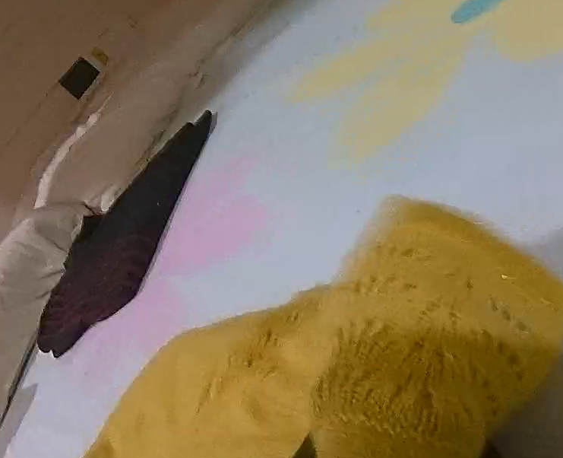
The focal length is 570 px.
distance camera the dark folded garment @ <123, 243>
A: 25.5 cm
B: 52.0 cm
B
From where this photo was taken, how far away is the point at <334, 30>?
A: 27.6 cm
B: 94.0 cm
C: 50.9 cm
C
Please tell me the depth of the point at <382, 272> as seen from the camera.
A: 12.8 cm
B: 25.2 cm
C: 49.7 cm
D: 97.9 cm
A
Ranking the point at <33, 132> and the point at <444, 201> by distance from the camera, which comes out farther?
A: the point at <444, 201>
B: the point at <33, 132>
B
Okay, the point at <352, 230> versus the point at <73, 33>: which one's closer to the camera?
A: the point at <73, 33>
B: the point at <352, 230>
B
